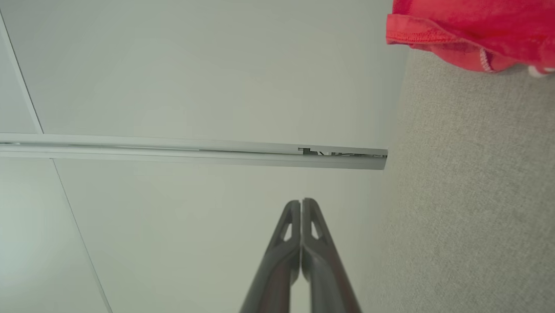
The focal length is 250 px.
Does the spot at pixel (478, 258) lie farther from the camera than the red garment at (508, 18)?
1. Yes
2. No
1
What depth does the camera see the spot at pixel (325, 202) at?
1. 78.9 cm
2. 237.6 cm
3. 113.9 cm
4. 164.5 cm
1
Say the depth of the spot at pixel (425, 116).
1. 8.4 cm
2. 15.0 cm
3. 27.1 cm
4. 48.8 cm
3
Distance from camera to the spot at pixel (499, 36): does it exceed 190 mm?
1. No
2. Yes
1
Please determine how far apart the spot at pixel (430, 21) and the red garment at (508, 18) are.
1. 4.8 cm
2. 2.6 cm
1
